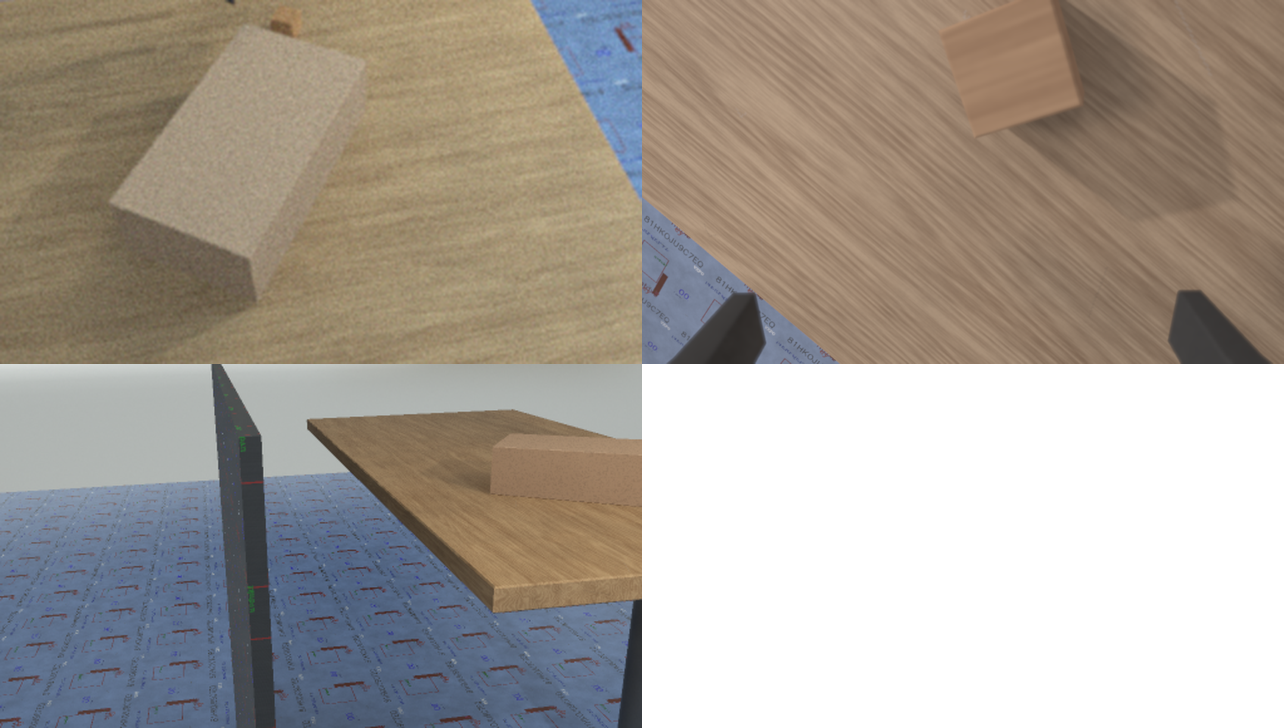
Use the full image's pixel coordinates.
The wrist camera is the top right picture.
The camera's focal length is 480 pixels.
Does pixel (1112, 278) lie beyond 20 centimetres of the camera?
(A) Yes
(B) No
B
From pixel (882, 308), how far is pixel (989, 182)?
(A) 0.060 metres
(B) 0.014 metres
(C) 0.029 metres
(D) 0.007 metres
A
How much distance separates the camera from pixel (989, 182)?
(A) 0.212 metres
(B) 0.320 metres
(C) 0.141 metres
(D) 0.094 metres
C
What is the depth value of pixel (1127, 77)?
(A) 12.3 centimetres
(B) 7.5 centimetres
A
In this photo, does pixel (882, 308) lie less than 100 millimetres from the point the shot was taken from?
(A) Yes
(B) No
B
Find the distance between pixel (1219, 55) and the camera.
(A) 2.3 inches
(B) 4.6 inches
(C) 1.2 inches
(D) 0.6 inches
B
